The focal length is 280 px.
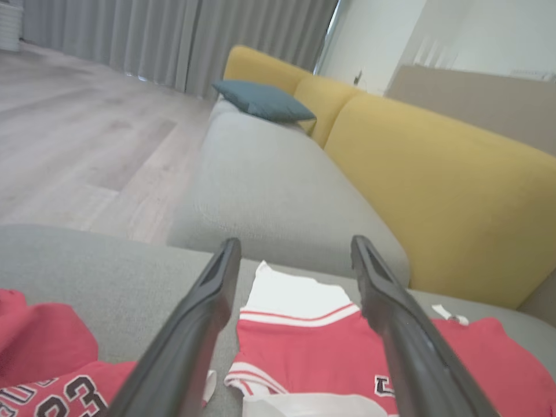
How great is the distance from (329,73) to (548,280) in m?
2.703

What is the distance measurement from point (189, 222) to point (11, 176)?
0.876 meters

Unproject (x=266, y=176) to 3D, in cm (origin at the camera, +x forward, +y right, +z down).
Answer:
(75.8, -2.9, -8.3)

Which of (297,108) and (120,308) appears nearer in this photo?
(120,308)

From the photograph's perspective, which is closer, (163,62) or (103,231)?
(103,231)

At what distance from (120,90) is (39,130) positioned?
130.9cm

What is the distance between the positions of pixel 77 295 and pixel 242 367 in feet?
0.579

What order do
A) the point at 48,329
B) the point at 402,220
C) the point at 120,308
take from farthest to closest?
the point at 402,220, the point at 120,308, the point at 48,329

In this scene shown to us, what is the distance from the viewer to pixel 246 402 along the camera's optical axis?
0.225 m

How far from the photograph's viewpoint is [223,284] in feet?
0.293

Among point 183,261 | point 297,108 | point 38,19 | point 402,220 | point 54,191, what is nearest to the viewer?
point 183,261

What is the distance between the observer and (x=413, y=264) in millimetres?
732

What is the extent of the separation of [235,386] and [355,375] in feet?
0.412

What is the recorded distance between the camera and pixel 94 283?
0.298 metres

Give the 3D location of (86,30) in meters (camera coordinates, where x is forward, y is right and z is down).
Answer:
(3.025, -1.994, -1.849)

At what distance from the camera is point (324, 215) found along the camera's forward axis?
0.676 meters

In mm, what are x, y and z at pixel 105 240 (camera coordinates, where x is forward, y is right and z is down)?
(377, -225, 42)

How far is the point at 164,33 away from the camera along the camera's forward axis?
3114 millimetres

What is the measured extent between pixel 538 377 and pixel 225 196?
60.6 cm

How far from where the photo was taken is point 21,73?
199.4 cm

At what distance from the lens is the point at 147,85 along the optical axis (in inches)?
120.12

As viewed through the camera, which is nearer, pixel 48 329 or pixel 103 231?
pixel 48 329

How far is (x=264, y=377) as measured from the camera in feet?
0.819
